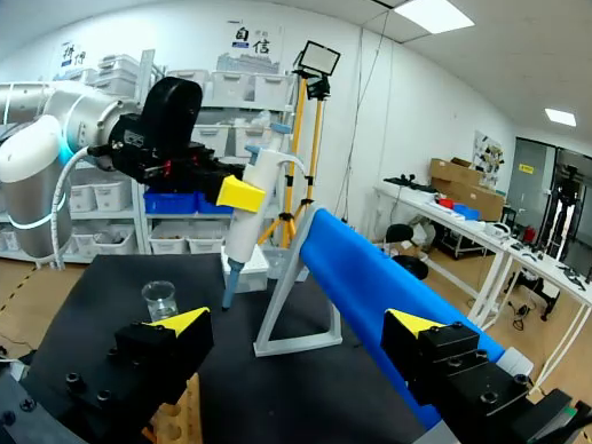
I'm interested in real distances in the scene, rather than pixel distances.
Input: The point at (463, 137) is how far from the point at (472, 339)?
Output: 4.09 meters.
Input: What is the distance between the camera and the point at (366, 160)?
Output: 2.61 meters.
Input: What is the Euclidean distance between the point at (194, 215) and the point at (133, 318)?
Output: 1.40 meters.
